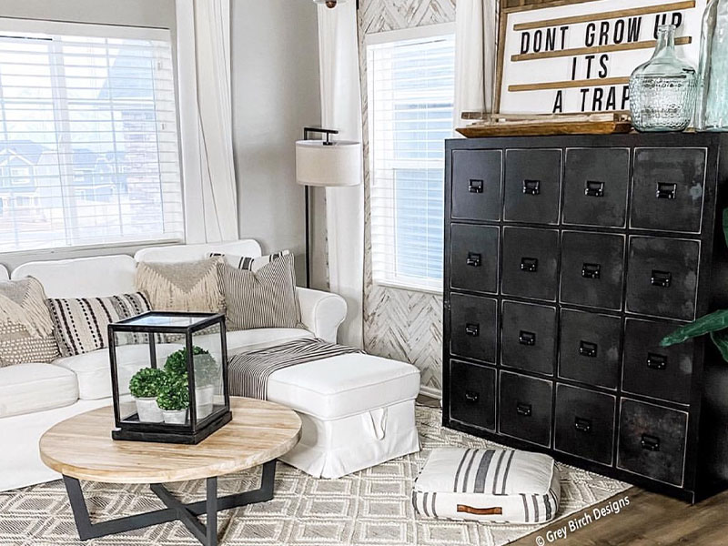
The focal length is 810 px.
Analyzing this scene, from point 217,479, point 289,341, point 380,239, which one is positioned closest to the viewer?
point 217,479

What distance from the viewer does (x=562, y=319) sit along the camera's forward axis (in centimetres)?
332

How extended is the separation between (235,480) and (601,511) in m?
1.43

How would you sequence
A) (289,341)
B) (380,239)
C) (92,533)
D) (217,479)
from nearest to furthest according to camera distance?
(92,533) < (217,479) < (289,341) < (380,239)

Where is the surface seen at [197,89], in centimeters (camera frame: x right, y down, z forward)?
(-92, -102, 448)

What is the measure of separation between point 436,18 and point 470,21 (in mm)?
366

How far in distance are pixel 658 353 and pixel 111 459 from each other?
198 cm

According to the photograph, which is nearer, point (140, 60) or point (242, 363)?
point (242, 363)

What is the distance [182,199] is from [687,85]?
2769 mm

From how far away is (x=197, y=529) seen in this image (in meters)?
2.77

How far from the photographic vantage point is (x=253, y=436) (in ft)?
9.05

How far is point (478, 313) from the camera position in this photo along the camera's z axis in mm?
3634

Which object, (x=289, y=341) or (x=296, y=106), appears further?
(x=296, y=106)

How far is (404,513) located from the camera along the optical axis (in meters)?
3.00

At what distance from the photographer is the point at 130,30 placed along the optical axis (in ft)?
14.0

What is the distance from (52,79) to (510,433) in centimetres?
282

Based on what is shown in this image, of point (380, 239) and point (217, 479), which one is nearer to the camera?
point (217, 479)

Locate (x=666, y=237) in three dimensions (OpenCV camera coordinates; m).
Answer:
(1.10, -0.13, 2.95)

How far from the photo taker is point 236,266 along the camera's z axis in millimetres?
4277

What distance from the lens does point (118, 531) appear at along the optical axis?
2820mm

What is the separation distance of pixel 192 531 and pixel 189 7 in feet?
9.41

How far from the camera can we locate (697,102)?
3.10 meters

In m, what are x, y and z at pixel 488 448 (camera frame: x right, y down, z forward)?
(0.56, 0.79, 3.63)
